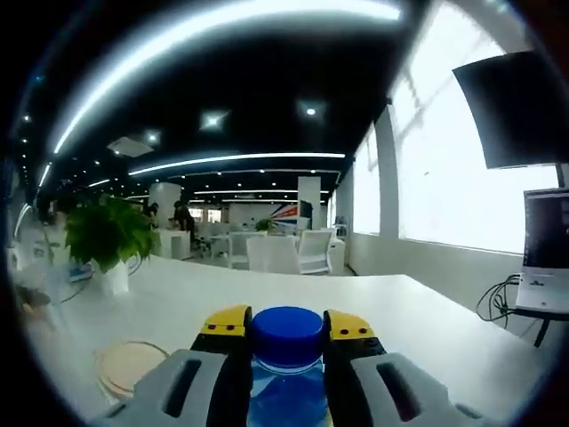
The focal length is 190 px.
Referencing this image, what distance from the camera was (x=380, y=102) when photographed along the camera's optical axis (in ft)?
7.34

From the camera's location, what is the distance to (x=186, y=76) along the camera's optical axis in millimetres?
1613

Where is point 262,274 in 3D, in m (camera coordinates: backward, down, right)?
(-0.950, 0.294, -0.156)

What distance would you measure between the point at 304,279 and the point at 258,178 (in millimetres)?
4771

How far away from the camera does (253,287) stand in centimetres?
72.4

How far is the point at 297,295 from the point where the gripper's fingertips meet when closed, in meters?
0.58

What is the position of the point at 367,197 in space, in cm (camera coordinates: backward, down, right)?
(-311.8, -37.8, 132.3)

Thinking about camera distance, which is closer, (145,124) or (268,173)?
(145,124)

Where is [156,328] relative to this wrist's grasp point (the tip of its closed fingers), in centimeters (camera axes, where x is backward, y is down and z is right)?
(-17.5, 20.7, -33.4)

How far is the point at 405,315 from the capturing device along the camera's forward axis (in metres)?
0.43

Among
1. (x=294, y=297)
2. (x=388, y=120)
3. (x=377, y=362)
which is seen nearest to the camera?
(x=377, y=362)

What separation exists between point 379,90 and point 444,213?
2105mm

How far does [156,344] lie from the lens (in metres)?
0.24

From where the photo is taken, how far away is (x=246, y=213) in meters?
5.15

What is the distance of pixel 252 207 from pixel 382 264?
12.751 feet

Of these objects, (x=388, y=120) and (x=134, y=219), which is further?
(x=388, y=120)

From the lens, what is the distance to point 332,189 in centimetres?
525.7

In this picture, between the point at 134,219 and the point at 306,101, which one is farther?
the point at 306,101

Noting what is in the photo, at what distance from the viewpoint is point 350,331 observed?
76 mm

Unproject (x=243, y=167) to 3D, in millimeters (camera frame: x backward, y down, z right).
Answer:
(-4751, -1349, -1308)

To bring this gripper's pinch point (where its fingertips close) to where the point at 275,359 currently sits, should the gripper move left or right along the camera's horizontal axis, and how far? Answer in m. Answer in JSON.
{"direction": "left", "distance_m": 0.020}

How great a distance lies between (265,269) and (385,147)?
2.22m

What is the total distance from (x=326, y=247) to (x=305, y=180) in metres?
3.08

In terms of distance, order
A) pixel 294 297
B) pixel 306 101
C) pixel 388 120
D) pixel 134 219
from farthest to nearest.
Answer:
pixel 306 101 > pixel 388 120 > pixel 294 297 > pixel 134 219

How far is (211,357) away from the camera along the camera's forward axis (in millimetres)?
55

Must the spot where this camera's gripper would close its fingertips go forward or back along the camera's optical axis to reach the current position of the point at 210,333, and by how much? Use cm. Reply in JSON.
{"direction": "back", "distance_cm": 5.7}

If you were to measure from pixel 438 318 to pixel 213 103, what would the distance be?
3.22 meters
